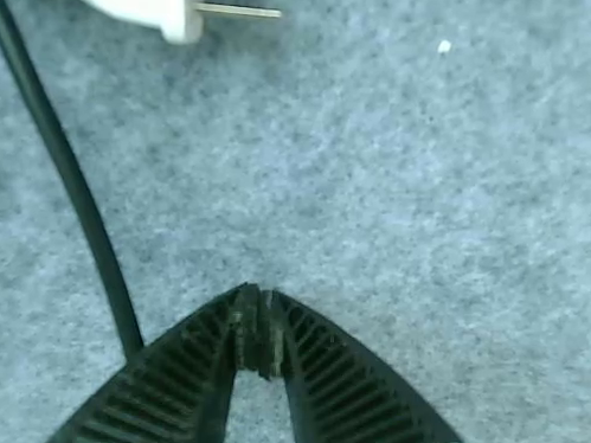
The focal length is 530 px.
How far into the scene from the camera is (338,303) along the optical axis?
0.401 ft

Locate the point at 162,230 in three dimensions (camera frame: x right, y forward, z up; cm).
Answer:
(-2.9, 11.5, -0.2)

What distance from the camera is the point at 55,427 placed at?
0.462 ft

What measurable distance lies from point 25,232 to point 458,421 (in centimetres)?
11.1

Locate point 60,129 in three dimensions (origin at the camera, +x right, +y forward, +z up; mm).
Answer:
(-44, 101, 17)

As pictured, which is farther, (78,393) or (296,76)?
(78,393)

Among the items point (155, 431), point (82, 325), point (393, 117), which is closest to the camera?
point (155, 431)

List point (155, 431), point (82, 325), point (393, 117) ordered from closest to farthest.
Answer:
1. point (155, 431)
2. point (393, 117)
3. point (82, 325)

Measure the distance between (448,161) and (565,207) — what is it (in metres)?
0.03

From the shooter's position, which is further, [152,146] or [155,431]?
[152,146]

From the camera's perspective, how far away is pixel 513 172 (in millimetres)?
107

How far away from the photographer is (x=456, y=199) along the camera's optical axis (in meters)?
0.11

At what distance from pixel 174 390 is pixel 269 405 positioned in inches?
1.97

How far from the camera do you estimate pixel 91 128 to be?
10.6 centimetres

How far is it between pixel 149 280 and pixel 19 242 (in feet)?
0.09

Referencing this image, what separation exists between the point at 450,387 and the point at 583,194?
55mm

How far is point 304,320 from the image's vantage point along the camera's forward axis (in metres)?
0.11

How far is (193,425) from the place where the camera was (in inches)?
3.31

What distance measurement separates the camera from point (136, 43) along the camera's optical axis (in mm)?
99

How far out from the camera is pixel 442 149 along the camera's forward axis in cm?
10.6

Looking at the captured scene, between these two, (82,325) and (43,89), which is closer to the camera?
(43,89)

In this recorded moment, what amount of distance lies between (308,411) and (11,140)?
0.08 metres

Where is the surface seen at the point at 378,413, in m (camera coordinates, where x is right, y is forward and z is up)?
(0.013, 0.086, -0.030)
